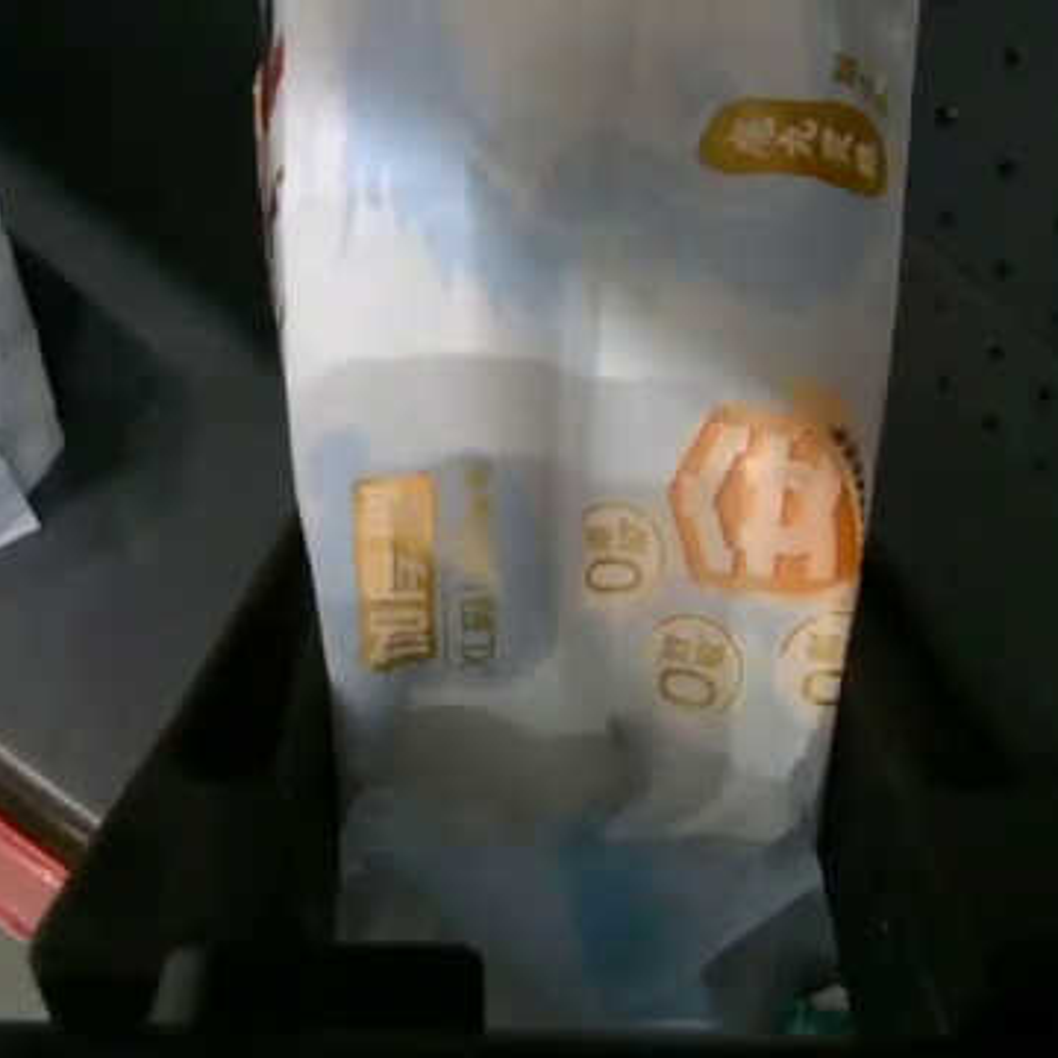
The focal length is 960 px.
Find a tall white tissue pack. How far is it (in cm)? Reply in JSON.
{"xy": [583, 177], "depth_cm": 8.1}
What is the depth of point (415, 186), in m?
0.080
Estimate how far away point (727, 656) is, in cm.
9.6
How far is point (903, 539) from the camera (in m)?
0.336
